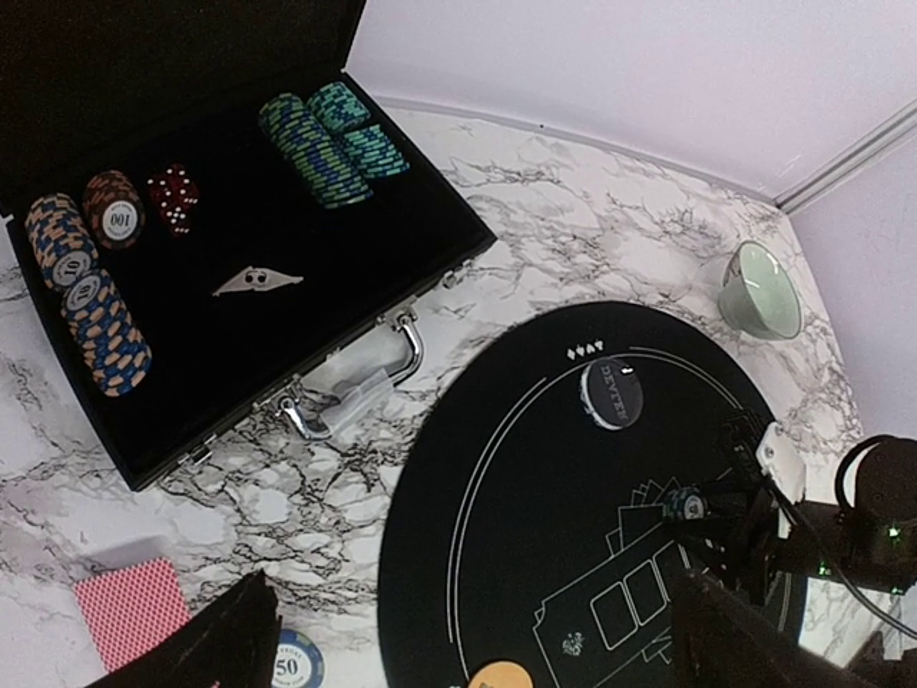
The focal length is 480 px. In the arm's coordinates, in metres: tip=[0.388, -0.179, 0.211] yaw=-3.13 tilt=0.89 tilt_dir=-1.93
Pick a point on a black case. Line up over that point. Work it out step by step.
Black case: pixel (135, 86)
Spot straight below the gripper: (335, 559)
Offset right in the picture ≈ -0.178 m
Offset up in the picture ≈ 0.264 m
Picture right, in the arm's axes = (cos(yaw), sin(yaw)) = (cos(-3.13), sin(-3.13)) = (-1.000, -0.012)
Picture up, in the arm's axes = (-sin(yaw), cos(yaw)) = (0.012, -1.000)
Move = offset right * picture right + offset up * picture up = -0.178 * (-1.000, -0.012) + 0.264 * (0.012, -1.000) = (0.181, -0.262) m
Goal = tip + move = (0.388, -0.179) + (0.181, -0.262) = (0.569, -0.441) m
Length of the move = sqrt(0.181^2 + (-0.262)^2) = 0.318 m
Lined up already (within 0.02 m)? 0.318 >= 0.02, so no
